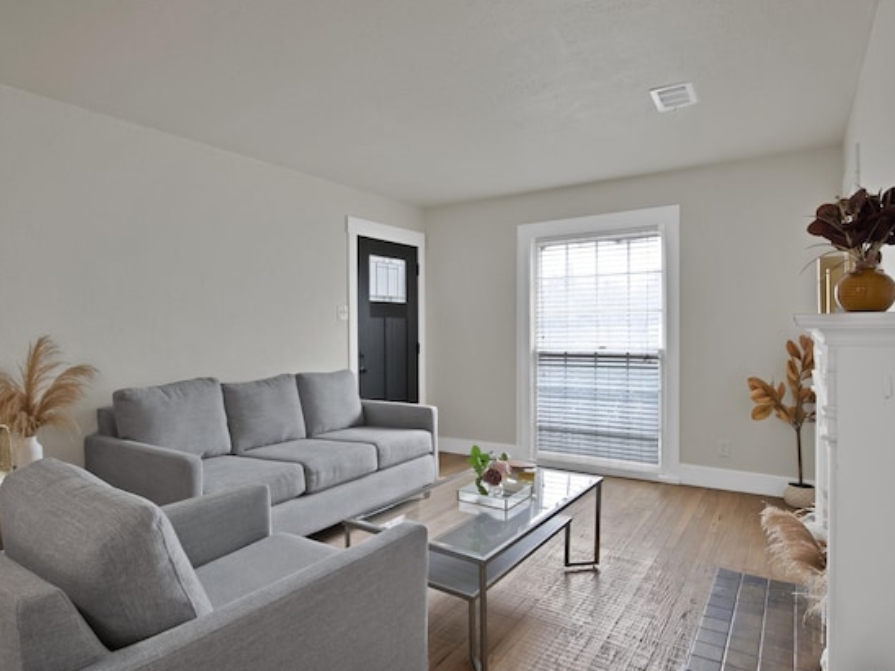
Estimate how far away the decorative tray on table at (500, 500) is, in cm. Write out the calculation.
Opposite edges: (457, 496), (530, 496)
Actual span ≈ 35.1 cm
Span in pixels = 530 - 457 = 73 px
Focal length ≈ 560 px
Distance = focal length × actual span / span in pixels = 560 × 35.1 / 73 = 269.3 cm
